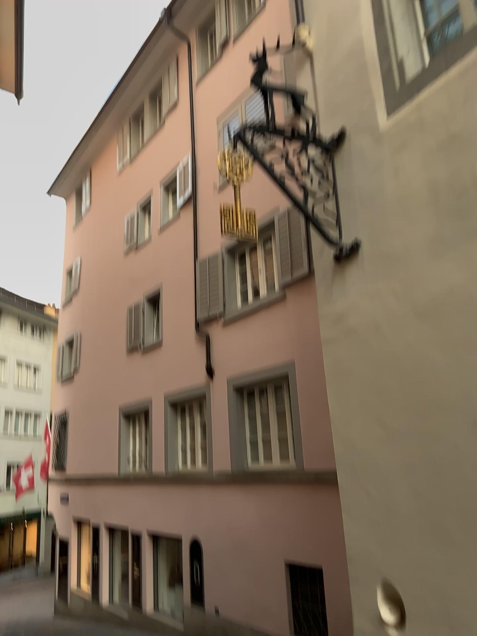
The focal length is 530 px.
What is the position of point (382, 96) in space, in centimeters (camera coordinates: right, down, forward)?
(96, -148, 358)

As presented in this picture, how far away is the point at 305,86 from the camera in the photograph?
4273mm

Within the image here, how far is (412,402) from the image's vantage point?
3.17 metres

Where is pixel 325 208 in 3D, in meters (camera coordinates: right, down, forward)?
(0.66, -0.82, 4.06)

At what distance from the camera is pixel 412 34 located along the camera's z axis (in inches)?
143

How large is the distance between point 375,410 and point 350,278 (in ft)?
3.10

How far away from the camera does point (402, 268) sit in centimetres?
331

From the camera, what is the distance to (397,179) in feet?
11.1

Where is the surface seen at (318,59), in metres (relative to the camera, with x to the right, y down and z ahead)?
(0.63, -2.06, 4.27)

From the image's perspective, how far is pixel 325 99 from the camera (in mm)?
4137

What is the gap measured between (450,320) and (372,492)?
49.1 inches

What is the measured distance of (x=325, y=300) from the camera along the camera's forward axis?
4027 mm

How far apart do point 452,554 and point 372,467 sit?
0.73 metres

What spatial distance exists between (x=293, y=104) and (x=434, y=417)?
8.01 ft

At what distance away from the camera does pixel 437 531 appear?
2.94 metres

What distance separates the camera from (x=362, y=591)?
3457mm
